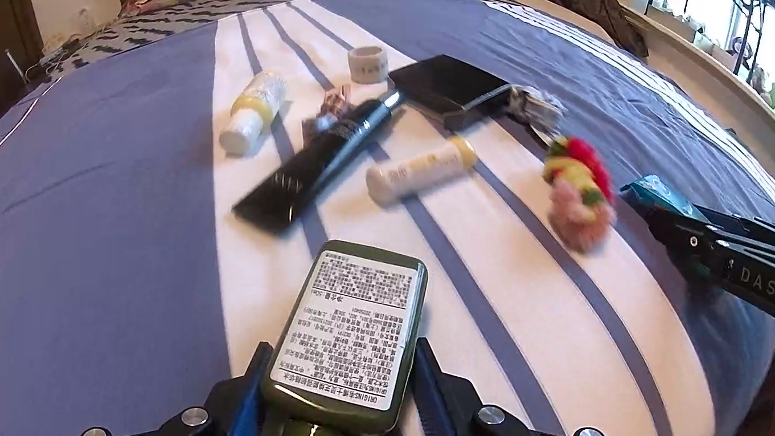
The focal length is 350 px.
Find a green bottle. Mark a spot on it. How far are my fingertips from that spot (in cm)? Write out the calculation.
Where the fingertips would meet: at (343, 354), depth ≈ 13.1 cm
Green bottle: at (341, 361), depth ≈ 9.7 cm
Forward = object depth − fingertip depth = 9.7 − 13.1 = -3.4 cm
Right of the fingertips ≈ -0.1 cm
Down from the fingertips ≈ -0.7 cm
Distance = √(forward² + right² + down²) = √((-3.4)² + (-0.1)² + (-0.7)²) = 3.5 cm
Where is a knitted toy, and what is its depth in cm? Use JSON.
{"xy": [582, 217], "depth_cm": 13.7}
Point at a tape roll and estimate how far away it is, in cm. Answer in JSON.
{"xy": [367, 60], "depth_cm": 26.0}
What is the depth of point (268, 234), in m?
0.168
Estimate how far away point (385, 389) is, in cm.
9.1
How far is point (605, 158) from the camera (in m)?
0.199
